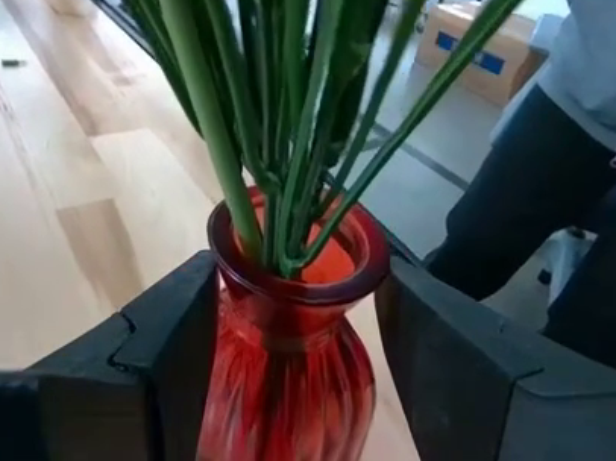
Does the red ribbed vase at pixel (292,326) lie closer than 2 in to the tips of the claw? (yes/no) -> yes
